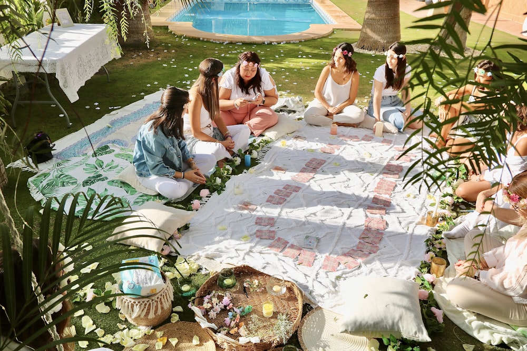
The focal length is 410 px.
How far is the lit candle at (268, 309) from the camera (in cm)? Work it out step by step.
Edges: (268, 301), (268, 317)
Real span ≈ 11.0 cm
Apparent span = 317 - 301 = 16 px
Depth = focal length · real span / apparent span = 410 · 11.0 / 16 = 281.9 cm
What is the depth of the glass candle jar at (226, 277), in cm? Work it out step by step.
Edges: (226, 268), (226, 288)
Real span ≈ 14.6 cm
Apparent span = 288 - 268 = 20 px
Depth = focal length · real span / apparent span = 410 · 14.6 / 20 = 299.3 cm
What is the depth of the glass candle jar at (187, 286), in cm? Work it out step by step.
Edges: (187, 277), (187, 296)
Real span ≈ 14.4 cm
Apparent span = 296 - 277 = 19 px
Depth = focal length · real span / apparent span = 410 · 14.4 / 19 = 310.7 cm
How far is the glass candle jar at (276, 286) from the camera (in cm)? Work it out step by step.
Edges: (266, 286), (285, 286)
Real span ≈ 14.1 cm
Apparent span = 285 - 266 = 19 px
Depth = focal length · real span / apparent span = 410 · 14.1 / 19 = 304.3 cm
